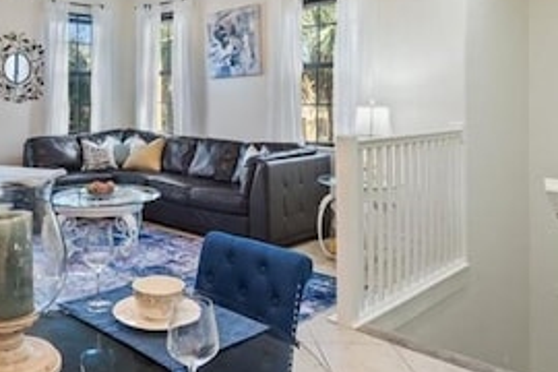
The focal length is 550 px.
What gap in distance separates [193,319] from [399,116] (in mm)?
4083

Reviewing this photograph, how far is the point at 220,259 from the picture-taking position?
2.03 m

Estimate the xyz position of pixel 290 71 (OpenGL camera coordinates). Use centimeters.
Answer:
(8, 118, -559)

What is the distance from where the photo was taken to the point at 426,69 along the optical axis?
15.5ft

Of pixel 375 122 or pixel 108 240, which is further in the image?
pixel 375 122

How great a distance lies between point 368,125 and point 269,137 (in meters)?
1.41

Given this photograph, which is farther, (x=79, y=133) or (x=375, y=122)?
(x=79, y=133)

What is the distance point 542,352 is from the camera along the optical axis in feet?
18.9

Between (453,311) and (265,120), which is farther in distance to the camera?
(265,120)

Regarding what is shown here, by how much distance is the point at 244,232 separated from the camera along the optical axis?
482 centimetres

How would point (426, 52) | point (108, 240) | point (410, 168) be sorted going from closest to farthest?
point (108, 240) → point (410, 168) → point (426, 52)

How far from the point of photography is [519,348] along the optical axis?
220 inches

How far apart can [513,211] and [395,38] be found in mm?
1868

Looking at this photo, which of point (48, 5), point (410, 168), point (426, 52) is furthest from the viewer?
point (48, 5)

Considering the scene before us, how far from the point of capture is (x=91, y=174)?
574cm

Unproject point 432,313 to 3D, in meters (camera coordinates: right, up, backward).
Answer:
(1.00, -0.84, -4.30)

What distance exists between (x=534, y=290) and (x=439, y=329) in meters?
1.74

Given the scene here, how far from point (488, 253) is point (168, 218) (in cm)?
280

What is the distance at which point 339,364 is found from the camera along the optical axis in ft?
9.83

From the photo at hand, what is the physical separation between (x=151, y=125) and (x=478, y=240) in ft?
12.7

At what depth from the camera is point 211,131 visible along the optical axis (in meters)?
6.42

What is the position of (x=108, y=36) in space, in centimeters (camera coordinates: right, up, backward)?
(-221, 194, -667)

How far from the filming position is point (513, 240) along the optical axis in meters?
5.48
